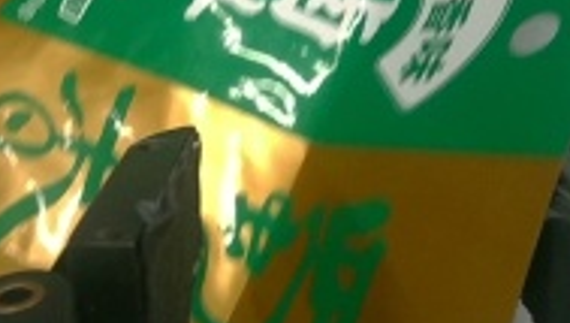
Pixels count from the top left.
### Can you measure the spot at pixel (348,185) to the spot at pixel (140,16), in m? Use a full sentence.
Taking depth into account, the spot at pixel (348,185) and the spot at pixel (140,16) are 0.058 metres apart.

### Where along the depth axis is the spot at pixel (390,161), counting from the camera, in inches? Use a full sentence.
The estimated depth of the spot at pixel (390,161) from the camera is 4.5 inches.

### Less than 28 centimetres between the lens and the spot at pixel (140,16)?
Yep.

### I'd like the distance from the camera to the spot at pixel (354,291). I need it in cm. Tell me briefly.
The depth of the spot at pixel (354,291) is 10.6 centimetres.

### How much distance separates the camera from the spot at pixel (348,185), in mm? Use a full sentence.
Measured from the camera, the spot at pixel (348,185) is 115 millimetres away.

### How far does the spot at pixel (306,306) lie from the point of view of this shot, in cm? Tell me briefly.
The depth of the spot at pixel (306,306) is 10.9 centimetres.

